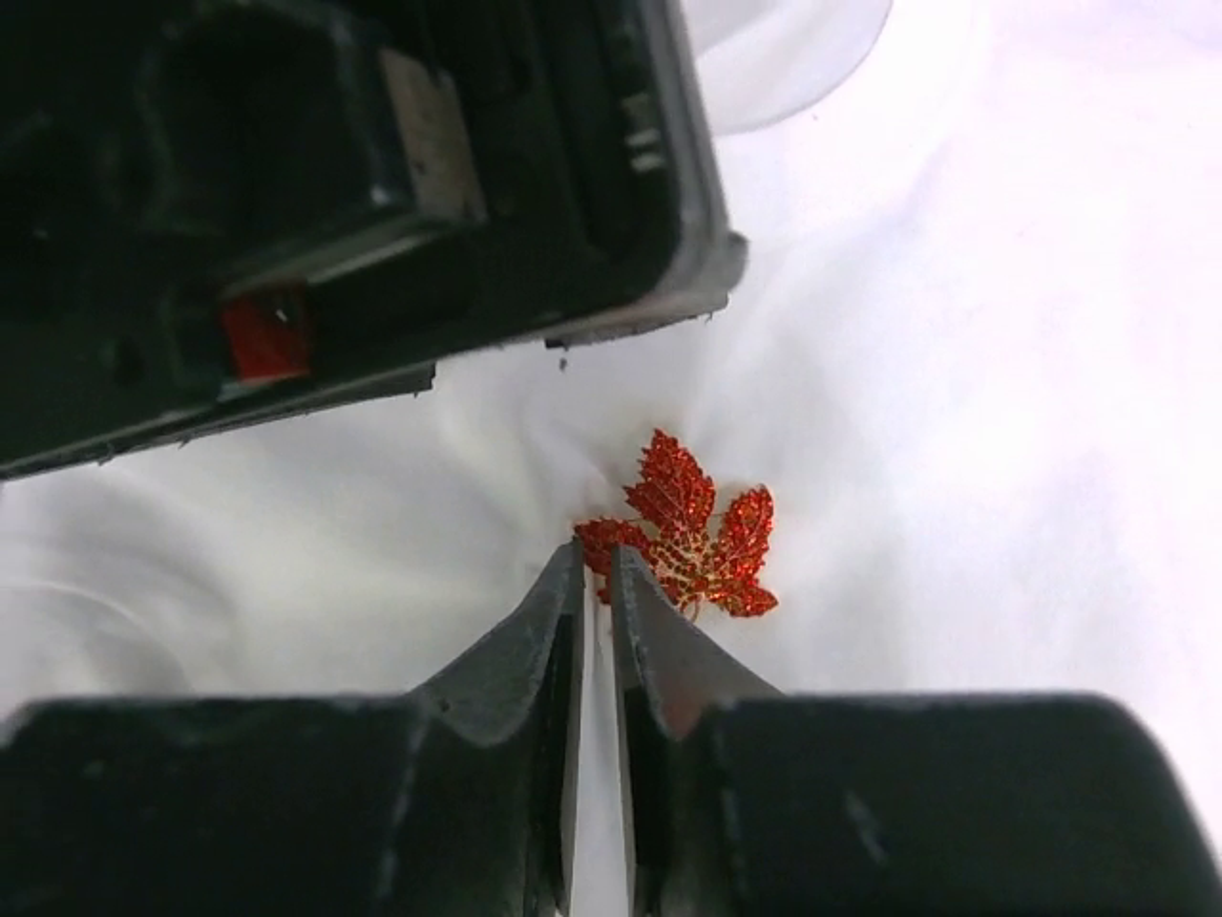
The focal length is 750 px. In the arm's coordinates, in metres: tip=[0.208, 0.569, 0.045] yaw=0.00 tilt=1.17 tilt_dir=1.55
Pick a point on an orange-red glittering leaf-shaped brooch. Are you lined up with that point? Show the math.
Orange-red glittering leaf-shaped brooch: at (684, 532)
Spot straight below the gripper: (597, 564)
Gap right in the image ≈ 0.020 m
Gap up in the image ≈ 0.010 m
Image right, in the arm's axes = (cos(yaw), sin(yaw)) = (cos(0.00), sin(0.00)) = (1.000, 0.000)
Image up, in the arm's axes = (-sin(yaw), cos(yaw)) = (0.000, 1.000)
Move = gap right × image right + gap up × image up = 0.020 × (1.000, 0.000) + 0.010 × (0.000, 1.000) = (0.020, 0.010) m
Target = tip + move = (0.208, 0.569) + (0.020, 0.010) = (0.228, 0.579) m
Distance to move = √(0.020² + 0.010²) = 0.022 m
Lined up (within 0.02 m)? 0.022 ≥ 0.02, so no
